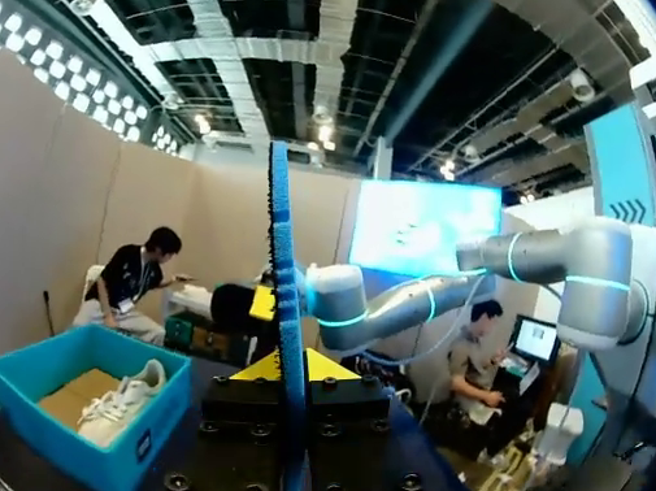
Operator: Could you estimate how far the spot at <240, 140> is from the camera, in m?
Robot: 6.52
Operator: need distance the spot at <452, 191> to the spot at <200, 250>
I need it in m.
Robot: 2.16
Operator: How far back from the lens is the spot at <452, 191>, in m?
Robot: 1.71
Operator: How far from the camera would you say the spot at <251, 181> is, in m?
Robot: 2.37
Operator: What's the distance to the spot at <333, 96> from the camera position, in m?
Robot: 4.82
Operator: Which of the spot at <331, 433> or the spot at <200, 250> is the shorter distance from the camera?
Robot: spot at <331, 433>
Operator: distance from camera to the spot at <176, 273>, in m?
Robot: 2.34
